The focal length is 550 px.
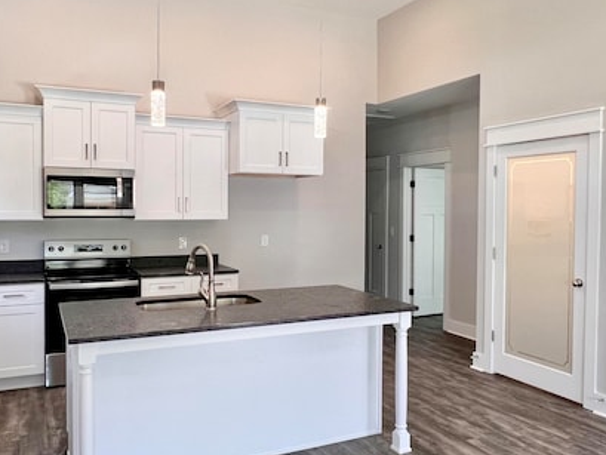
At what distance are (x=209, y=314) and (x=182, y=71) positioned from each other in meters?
3.27

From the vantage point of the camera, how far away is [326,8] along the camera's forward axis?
19.7 feet

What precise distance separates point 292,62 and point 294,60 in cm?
4

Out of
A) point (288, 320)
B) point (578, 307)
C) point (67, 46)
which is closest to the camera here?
point (288, 320)

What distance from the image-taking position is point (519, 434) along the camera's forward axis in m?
3.65

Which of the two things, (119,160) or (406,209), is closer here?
(119,160)

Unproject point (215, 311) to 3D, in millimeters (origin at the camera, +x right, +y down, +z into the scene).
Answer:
(-485, 467, 3078)

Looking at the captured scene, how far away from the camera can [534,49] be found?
446cm

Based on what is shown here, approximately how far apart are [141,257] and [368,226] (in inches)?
149

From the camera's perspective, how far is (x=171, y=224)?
5424 mm

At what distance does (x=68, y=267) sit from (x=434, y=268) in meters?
4.62

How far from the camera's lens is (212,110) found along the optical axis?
5613 mm

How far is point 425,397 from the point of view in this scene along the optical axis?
4.33 metres

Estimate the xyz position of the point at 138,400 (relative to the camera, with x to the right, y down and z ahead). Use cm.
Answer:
(-87, 92, 295)

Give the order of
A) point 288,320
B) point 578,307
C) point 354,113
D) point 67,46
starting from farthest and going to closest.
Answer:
point 354,113 > point 67,46 > point 578,307 > point 288,320

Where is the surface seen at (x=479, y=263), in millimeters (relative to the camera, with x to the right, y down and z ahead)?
(1616, 324, 5089)

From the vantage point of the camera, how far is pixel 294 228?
6040 mm

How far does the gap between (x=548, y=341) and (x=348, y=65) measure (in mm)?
3582

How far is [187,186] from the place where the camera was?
5127 millimetres

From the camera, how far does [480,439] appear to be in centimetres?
357

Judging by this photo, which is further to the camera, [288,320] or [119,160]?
[119,160]

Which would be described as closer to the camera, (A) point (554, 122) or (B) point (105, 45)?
(A) point (554, 122)

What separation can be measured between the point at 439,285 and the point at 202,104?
4.03 meters
